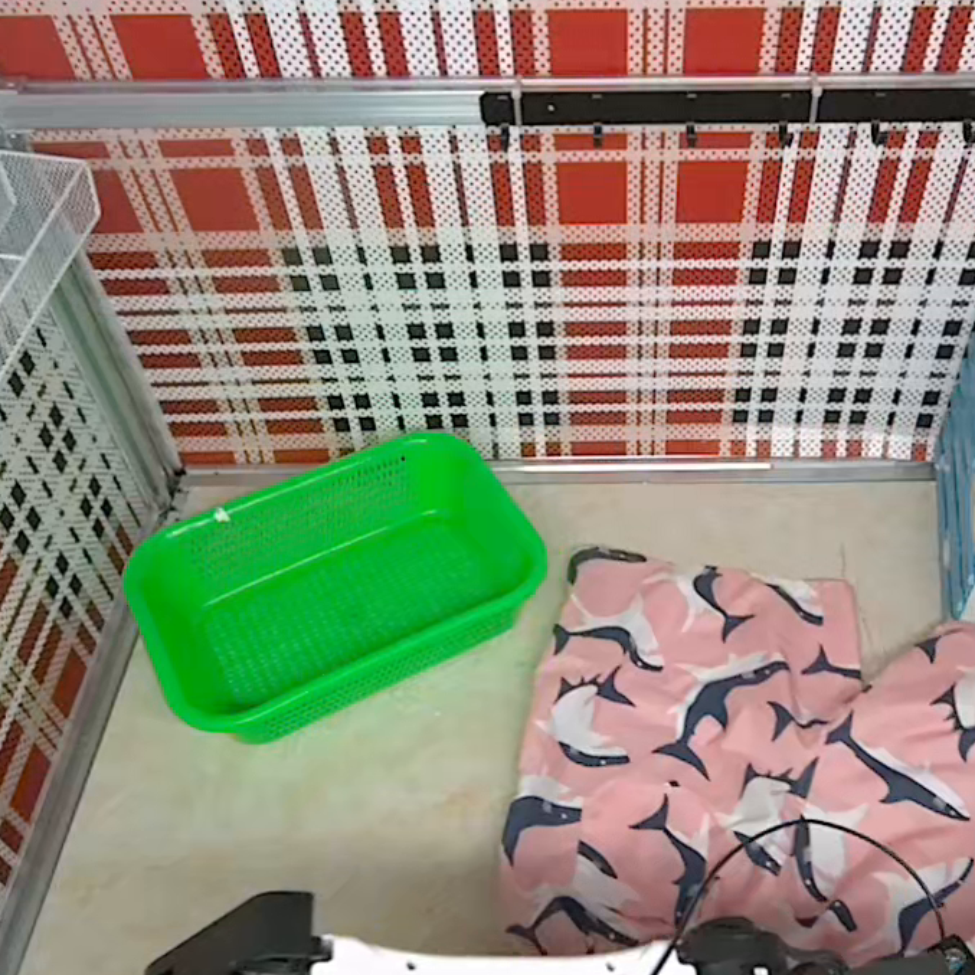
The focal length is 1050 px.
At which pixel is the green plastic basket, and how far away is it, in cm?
(290, 608), 111.0 cm
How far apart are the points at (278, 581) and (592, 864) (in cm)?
46.9
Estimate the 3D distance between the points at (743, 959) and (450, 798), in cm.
50.5
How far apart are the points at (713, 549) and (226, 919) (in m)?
0.781
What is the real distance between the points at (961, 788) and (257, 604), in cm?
72.7
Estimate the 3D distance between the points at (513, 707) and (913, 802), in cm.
38.1
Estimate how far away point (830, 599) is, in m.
1.109
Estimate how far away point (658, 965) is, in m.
0.490
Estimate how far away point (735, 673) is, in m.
1.050
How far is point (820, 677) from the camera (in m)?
1.054
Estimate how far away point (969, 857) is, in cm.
87.9
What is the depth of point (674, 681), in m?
1.051
